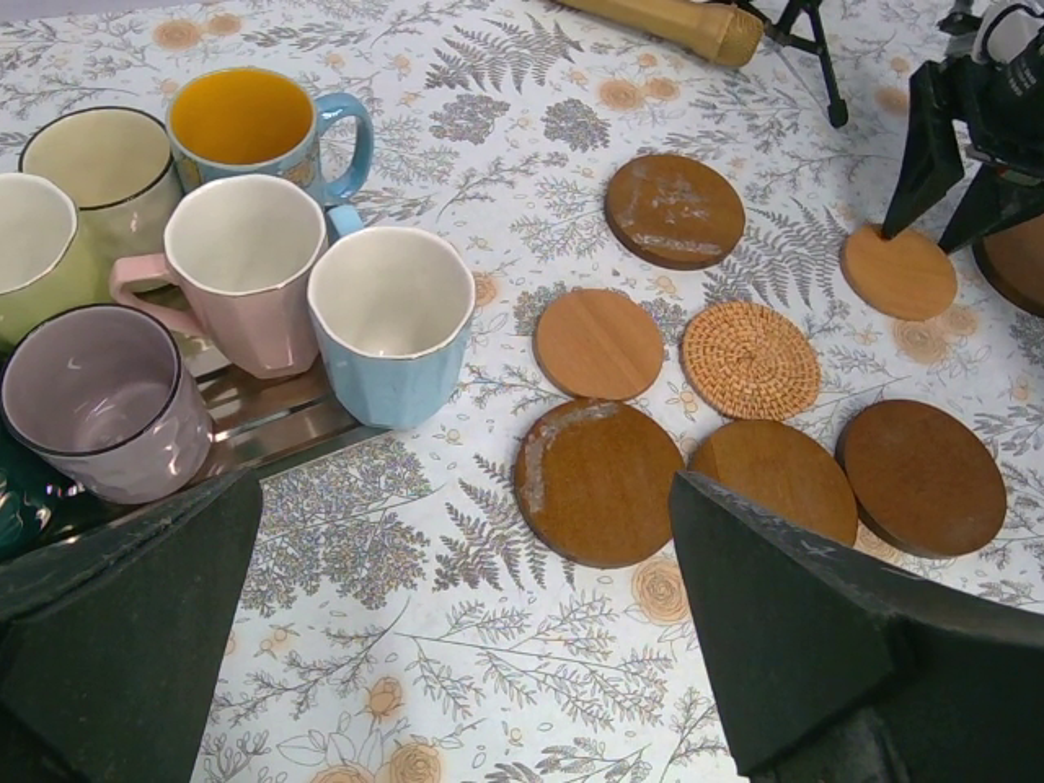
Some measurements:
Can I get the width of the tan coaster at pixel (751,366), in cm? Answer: ~9.9 centimetres
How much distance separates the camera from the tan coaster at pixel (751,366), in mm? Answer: ~489 millimetres
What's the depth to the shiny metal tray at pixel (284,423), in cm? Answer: ~44.1 centimetres
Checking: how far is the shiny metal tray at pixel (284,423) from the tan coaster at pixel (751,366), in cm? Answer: ~31.9 centimetres
